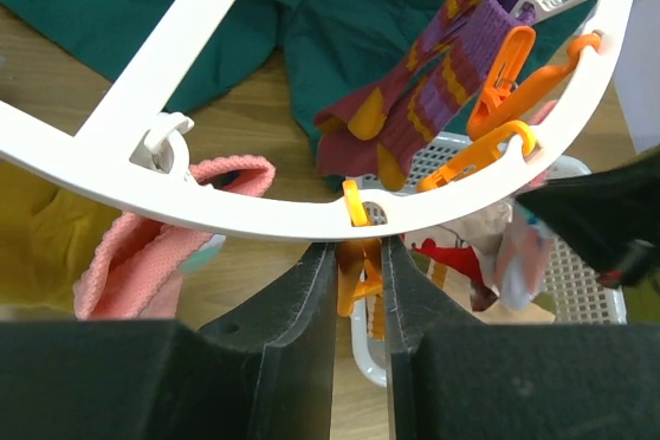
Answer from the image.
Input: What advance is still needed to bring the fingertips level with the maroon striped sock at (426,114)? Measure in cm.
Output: 16.2 cm
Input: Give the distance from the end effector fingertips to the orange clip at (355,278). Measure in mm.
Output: 12 mm
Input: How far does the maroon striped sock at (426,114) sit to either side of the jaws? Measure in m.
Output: right: 0.037 m
